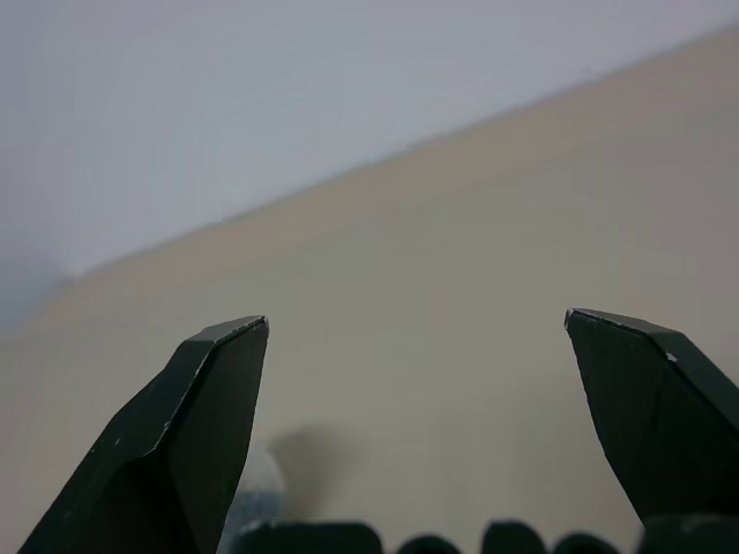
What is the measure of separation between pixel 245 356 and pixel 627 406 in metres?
0.07

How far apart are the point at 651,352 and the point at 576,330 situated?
25 millimetres

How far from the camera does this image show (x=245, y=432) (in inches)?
3.37

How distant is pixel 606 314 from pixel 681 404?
2.9cm

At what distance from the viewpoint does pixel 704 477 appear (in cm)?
6.3

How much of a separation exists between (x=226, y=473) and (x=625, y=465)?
0.07 meters

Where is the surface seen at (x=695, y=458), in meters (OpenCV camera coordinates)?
(0.047, 0.026, 0.065)

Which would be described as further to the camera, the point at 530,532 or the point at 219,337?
the point at 219,337

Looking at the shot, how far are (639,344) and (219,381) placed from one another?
7.0cm

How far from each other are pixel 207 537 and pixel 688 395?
74 millimetres

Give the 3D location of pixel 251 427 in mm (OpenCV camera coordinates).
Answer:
(-22, 30, 89)

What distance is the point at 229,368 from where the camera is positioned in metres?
0.08

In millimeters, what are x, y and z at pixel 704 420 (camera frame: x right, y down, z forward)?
(47, 20, 63)

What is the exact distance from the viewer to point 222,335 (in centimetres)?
8.1

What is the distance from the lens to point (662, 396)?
0.233ft

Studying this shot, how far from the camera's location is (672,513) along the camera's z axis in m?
0.07

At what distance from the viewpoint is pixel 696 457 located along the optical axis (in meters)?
0.07

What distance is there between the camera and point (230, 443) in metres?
0.08

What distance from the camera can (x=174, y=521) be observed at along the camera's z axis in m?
0.06
